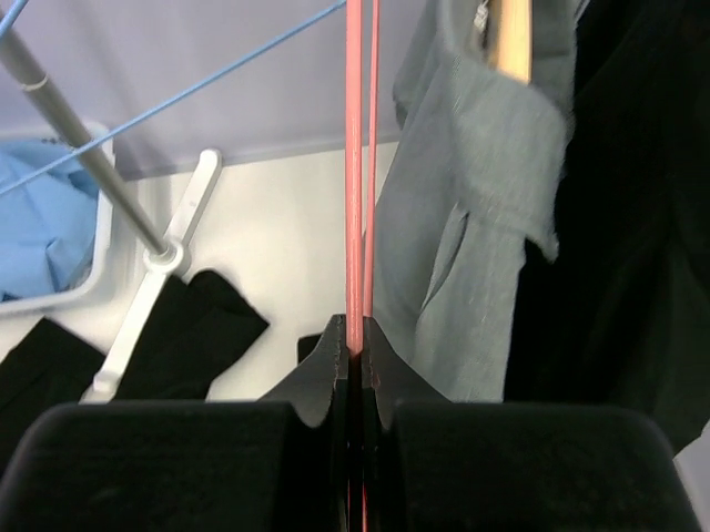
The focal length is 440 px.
depth reading for the point at (84,234) ... 53.7 cm.
camera-to-point at (44,349) distance ... 55.0 cm.
estimated depth of the point at (36,29) ... 46.6 cm.
front-most of the point at (234,269), the point at (304,19) ... The point at (304,19).
the point at (195,397) camera distance ... 51.0 cm.
range to the point at (276,201) ... 65.9 cm.
Euclidean the point at (36,29)–the point at (195,397) ... 44.2 cm.
